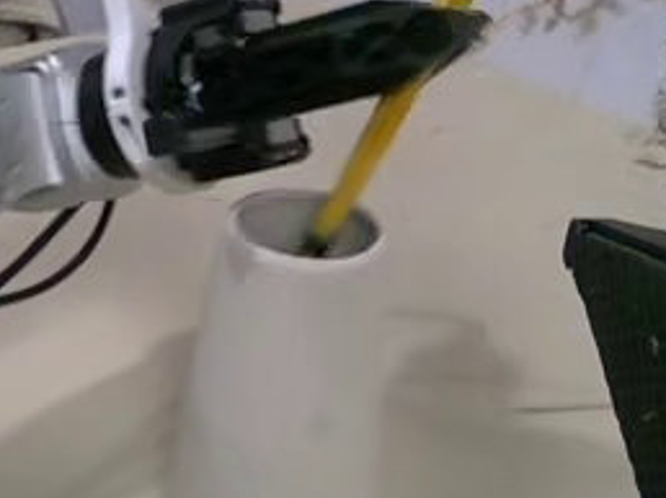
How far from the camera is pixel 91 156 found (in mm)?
342

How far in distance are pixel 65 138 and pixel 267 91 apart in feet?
0.267

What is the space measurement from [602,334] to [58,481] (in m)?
0.350

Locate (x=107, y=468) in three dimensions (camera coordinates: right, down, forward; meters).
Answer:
(-0.095, 0.092, 0.424)

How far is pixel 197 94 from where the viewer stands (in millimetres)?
308

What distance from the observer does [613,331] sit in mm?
102

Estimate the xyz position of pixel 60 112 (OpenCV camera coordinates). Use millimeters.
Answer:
(-93, -47, 337)

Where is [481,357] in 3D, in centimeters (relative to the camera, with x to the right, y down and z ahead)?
(7.2, 5.4, 53.7)

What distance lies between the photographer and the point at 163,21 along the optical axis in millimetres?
312

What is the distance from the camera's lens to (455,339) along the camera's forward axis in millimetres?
547

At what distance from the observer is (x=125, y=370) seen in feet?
1.571

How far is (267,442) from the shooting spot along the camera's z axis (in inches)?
13.82

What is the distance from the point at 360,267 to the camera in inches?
12.93

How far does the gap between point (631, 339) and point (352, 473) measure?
274 mm

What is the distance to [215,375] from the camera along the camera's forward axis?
1.164 feet
